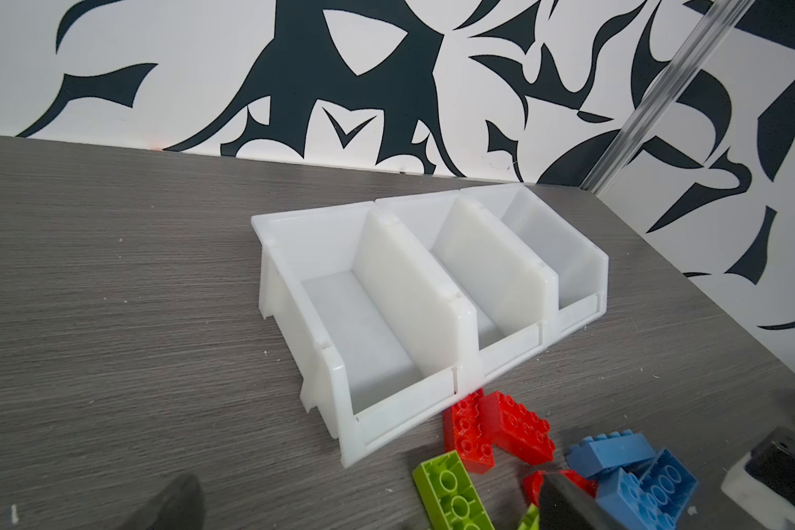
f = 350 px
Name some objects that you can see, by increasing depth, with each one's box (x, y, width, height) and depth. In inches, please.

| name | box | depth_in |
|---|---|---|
| red toy brick | [444, 389, 50, 85] | 10.9 |
| red toy brick | [478, 392, 77, 73] | 10.9 |
| blue toy brick | [566, 430, 89, 49] | 11.0 |
| blue toy brick | [635, 449, 63, 74] | 11.2 |
| white plastic bin | [252, 184, 355, 282] | 13.3 |

